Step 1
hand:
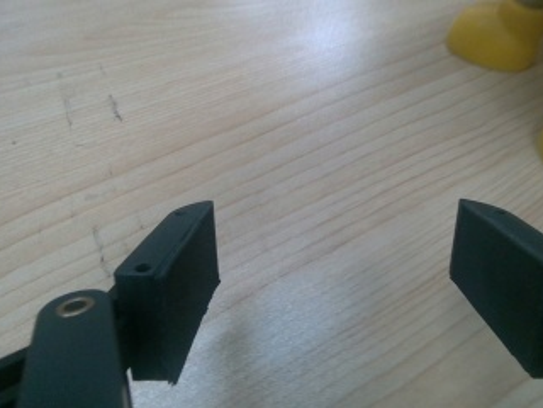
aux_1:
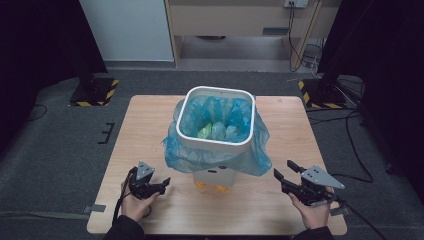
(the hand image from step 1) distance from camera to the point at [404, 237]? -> 13.8 cm
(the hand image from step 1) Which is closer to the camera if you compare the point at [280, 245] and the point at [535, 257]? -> the point at [535, 257]
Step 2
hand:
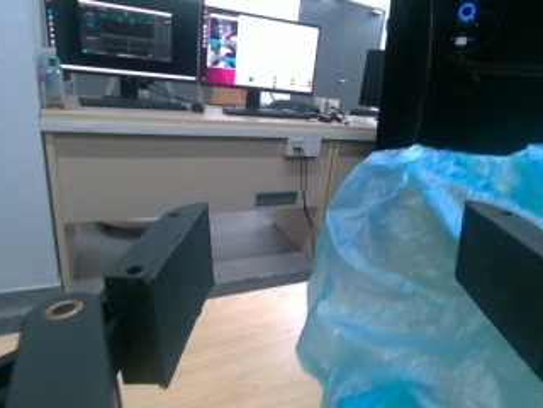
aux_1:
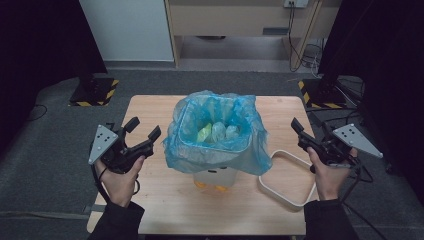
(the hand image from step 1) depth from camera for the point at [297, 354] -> 11.9 cm
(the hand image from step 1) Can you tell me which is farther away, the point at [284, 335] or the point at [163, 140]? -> the point at [163, 140]
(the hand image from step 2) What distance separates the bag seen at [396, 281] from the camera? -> 17.4 cm
